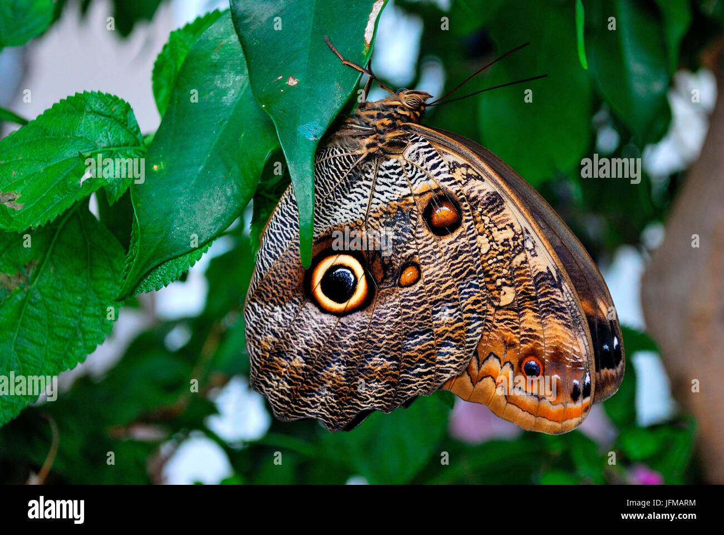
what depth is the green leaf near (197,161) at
roughly 0.157 m
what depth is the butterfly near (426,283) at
roughly 0.179 m
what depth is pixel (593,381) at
roughly 0.177 m
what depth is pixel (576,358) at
roughly 0.176 m
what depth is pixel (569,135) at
roughly 0.233 m
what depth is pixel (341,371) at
roughly 0.182 m
